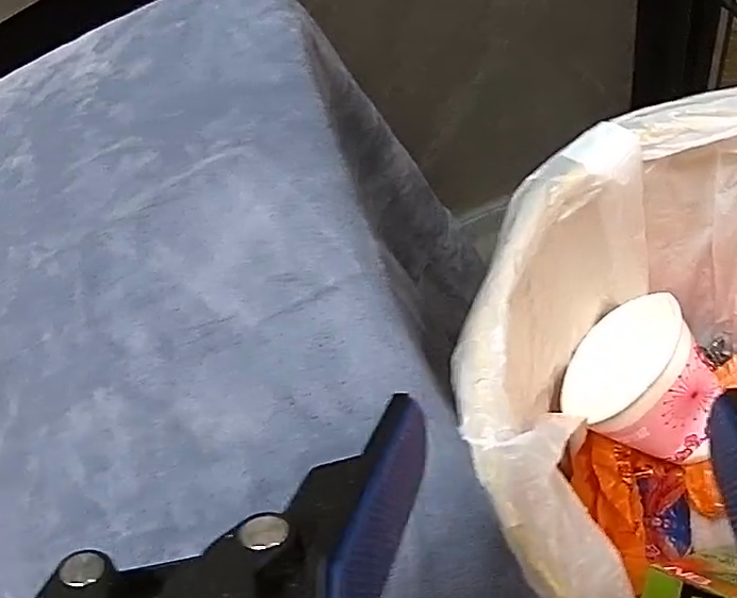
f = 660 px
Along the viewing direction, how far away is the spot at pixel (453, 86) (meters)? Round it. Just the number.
0.88
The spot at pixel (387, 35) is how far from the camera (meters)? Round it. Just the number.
0.78
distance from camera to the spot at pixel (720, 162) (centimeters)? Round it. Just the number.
25
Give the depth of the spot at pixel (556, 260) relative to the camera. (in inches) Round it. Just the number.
10
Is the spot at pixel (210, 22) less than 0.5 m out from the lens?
yes
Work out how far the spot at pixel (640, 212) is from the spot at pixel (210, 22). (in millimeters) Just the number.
276
